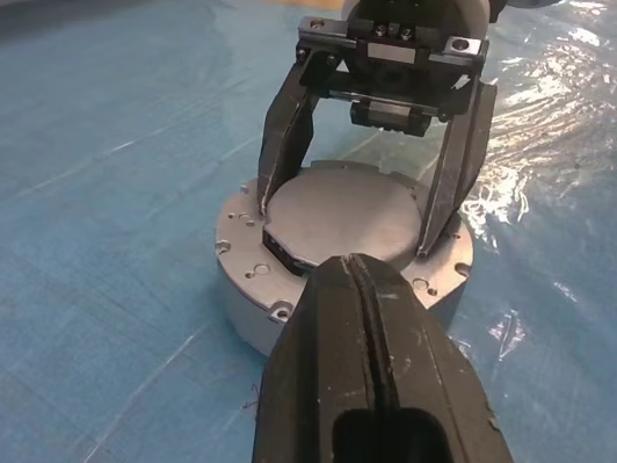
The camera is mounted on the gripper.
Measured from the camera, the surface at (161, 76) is 38.5 cm away.
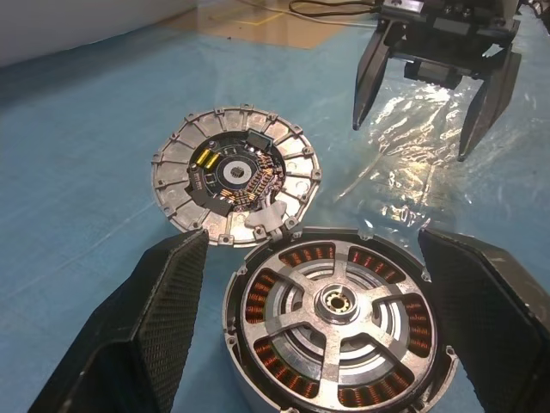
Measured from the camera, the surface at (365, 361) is 12.4 cm away.
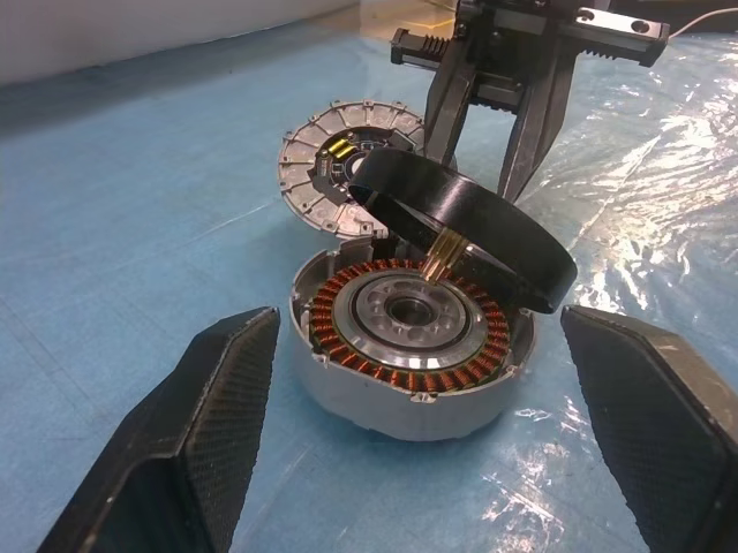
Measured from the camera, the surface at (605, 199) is 30.2 cm away.
